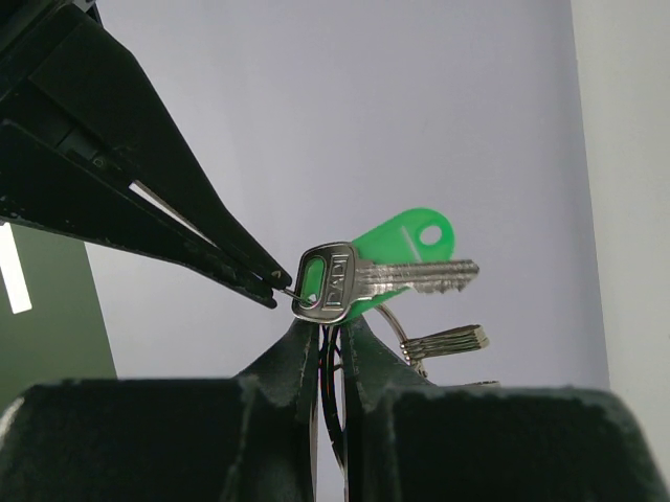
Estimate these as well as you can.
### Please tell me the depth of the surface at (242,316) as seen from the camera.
I'd say 767 mm.

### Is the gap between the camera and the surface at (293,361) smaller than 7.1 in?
Yes.

